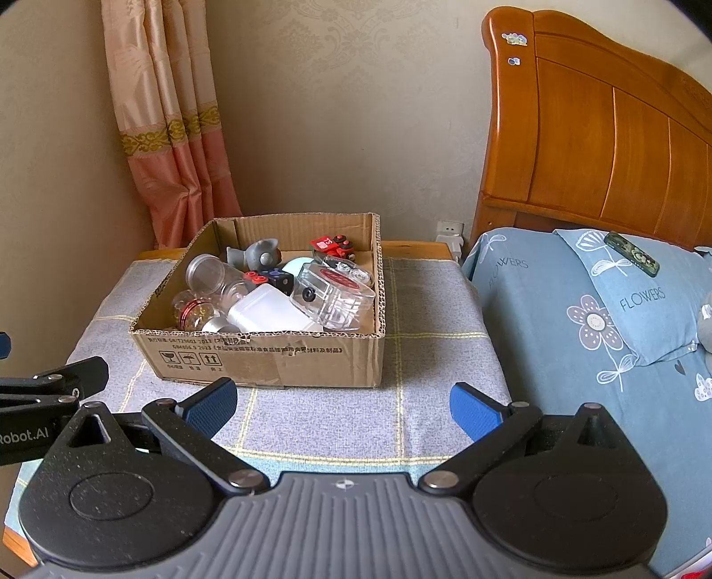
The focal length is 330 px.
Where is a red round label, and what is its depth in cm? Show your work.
Location: (334, 276)
Edges: (320, 269), (358, 288)
Size in pixels = √((358 - 320)² + (288 - 269)²) = 42 px
True size ≈ 4.3 cm
Depth = focal length · true size / size in pixels = 330 · 4.3 / 42 = 33.8 cm
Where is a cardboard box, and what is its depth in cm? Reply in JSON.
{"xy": [278, 358], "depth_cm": 29.4}
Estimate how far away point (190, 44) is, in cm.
52.1
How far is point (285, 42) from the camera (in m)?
0.697
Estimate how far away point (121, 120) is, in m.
0.534
